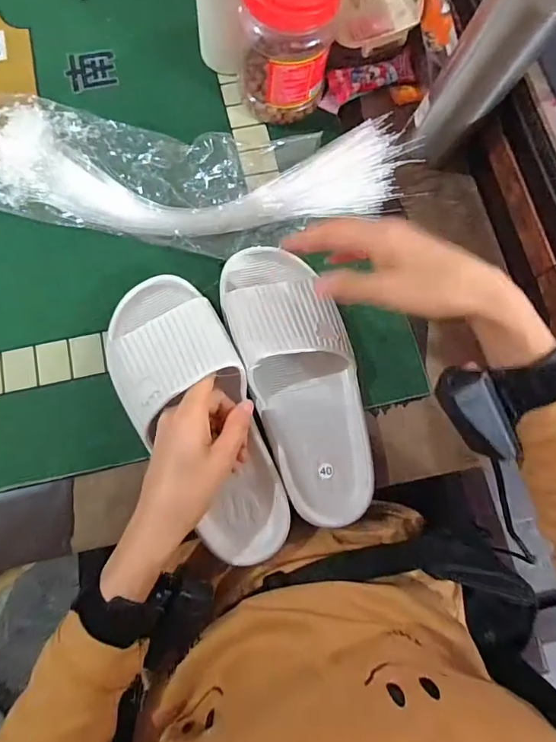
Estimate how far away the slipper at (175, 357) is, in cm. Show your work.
Edge pixels: (133, 287), (268, 557)
Physical size across the view ≈ 25.6 cm
Size in the image = √((268 − 133)² + (557 − 287)²) = 302 px
Focal length ≈ 440 px
Distance from the camera = focal length × physical size / size in the image = 440 × 25.6 / 302 = 37.3 cm
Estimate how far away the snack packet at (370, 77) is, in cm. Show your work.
Edge pixels: (325, 92), (413, 67)
Physical size across the view ≈ 10.3 cm
Size in the image = √((413 − 325)² + (92 − 67)²) = 91 px
Distance from the camera = focal length × physical size / size in the image = 440 × 10.3 / 91 = 49.8 cm
